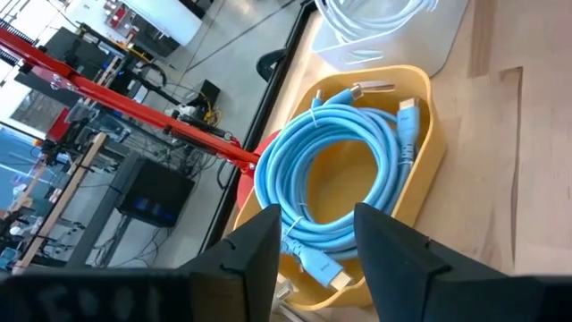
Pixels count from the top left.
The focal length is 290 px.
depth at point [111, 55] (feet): 9
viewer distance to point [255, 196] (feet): 1
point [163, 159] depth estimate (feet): 10
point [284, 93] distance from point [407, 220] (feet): 1
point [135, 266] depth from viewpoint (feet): 9
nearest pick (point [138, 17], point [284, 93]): point [284, 93]
